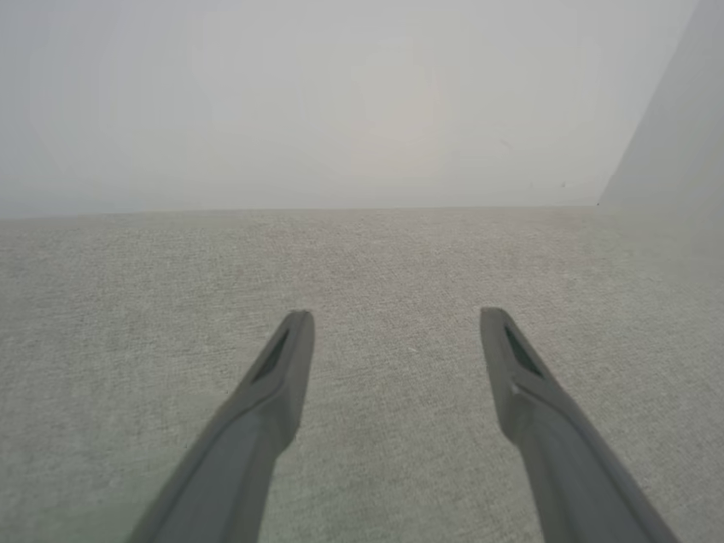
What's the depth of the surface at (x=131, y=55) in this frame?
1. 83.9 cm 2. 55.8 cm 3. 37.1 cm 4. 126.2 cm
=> 3
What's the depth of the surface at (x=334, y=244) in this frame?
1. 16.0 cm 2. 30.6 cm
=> 2
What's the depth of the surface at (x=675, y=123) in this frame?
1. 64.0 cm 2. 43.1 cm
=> 1
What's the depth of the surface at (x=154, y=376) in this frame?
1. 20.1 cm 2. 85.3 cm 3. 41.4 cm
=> 1
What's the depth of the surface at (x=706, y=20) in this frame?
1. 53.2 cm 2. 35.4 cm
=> 1
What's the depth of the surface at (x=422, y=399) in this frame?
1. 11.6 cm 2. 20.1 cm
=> 2
